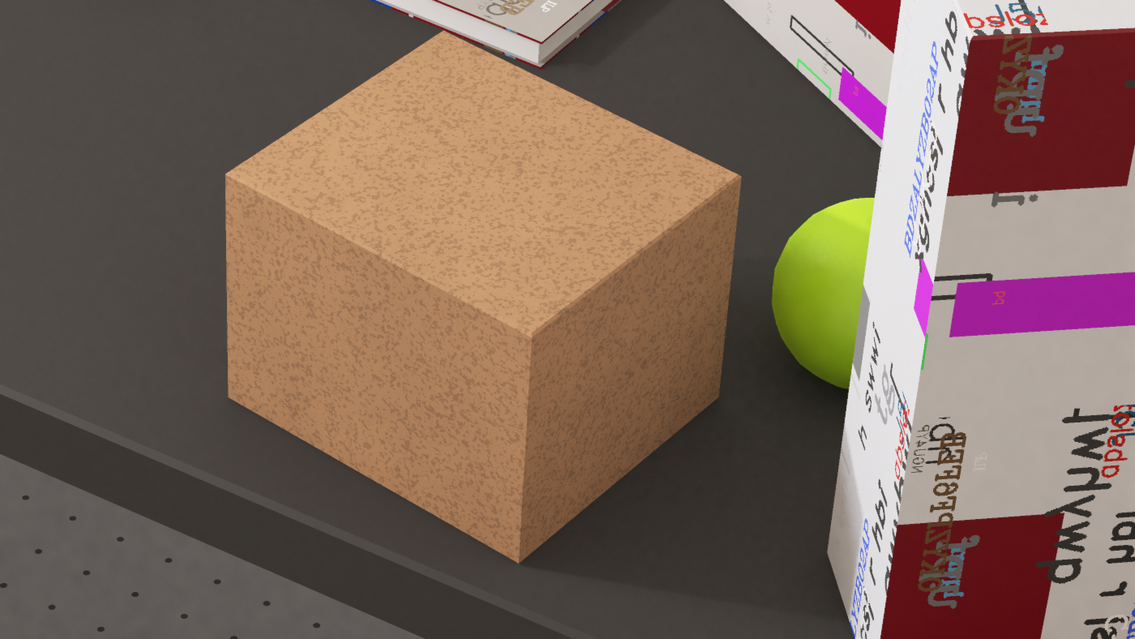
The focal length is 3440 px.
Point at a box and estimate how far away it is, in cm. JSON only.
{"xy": [478, 289], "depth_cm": 99.6}
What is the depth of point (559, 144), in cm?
105.4
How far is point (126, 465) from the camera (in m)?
1.08
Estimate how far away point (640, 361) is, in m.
1.04
